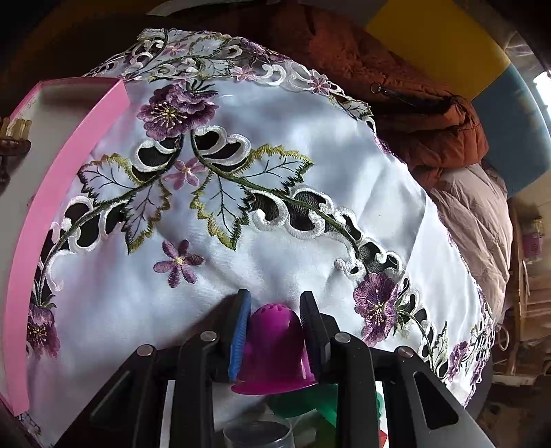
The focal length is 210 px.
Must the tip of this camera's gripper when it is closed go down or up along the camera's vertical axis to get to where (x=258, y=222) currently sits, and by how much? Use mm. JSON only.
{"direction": "up", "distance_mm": 48}

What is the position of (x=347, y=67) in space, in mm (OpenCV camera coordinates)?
(134, -317, 273)

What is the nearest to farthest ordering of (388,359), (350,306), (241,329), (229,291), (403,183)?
(388,359)
(241,329)
(229,291)
(350,306)
(403,183)

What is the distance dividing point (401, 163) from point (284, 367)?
0.235m

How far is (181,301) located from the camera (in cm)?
11.0

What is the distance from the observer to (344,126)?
17.8cm

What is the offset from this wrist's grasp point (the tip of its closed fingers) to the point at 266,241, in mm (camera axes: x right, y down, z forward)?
(-6, -36, 2)

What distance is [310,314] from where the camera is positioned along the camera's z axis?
0.093 metres

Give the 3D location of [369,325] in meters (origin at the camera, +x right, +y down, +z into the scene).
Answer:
(0.075, 0.065, 0.144)

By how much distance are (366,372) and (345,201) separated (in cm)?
12.9

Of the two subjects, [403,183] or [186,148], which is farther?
[403,183]

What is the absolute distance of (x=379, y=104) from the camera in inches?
12.06

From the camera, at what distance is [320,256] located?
0.141 metres

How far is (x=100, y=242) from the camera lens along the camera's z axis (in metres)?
0.106

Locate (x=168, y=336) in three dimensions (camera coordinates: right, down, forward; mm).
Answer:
(-62, 56, 104)

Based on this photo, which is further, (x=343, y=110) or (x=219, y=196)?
(x=343, y=110)

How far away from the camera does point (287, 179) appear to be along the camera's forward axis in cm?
14.5

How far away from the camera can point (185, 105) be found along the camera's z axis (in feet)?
0.447

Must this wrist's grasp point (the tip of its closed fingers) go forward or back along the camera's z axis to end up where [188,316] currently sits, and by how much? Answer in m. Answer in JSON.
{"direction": "back", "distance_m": 0.019}

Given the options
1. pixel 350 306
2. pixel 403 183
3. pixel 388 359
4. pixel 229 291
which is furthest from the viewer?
pixel 403 183

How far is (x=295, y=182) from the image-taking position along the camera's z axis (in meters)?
0.147

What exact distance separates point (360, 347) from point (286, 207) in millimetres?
99

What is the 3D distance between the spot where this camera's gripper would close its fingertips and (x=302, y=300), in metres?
0.023

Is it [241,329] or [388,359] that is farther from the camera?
[241,329]

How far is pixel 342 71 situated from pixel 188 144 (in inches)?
12.75

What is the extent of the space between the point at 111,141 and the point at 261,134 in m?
0.119

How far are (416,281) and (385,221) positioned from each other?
6.8cm
